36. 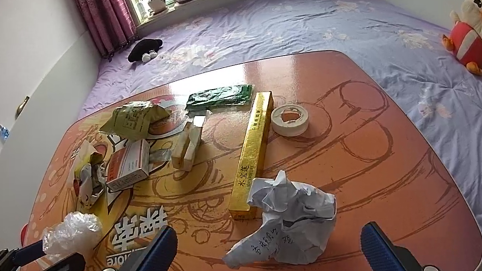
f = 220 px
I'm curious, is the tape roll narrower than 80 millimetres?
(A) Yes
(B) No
(A)
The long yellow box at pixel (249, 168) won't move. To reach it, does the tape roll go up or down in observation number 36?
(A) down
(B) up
(A)
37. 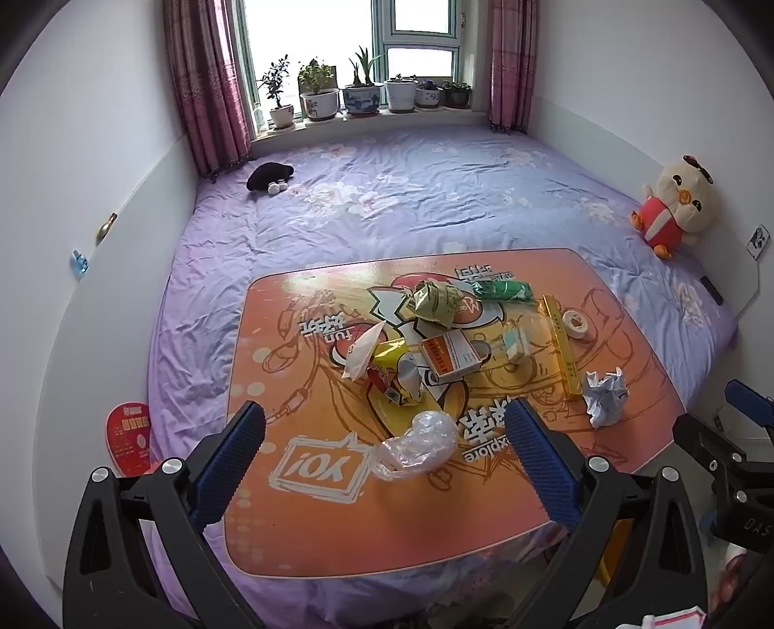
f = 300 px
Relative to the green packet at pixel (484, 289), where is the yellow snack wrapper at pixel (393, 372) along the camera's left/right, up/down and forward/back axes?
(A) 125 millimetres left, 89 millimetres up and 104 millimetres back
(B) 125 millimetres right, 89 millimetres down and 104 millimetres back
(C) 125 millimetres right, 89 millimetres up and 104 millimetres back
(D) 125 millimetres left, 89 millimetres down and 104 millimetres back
(D)
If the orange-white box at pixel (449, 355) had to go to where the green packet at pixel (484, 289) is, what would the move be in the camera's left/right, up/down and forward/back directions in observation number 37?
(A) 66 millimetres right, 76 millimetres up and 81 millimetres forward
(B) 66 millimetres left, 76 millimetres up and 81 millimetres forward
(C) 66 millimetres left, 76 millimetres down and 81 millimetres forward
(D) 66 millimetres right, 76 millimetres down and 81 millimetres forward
(A)
